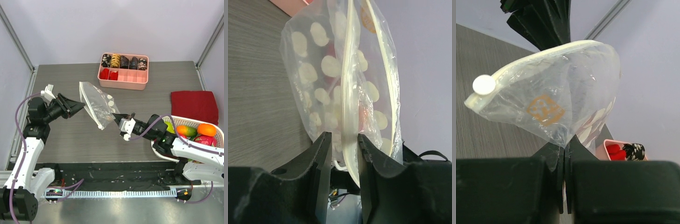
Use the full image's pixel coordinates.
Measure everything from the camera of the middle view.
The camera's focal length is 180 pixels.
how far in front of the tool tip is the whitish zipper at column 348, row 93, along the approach 11 mm
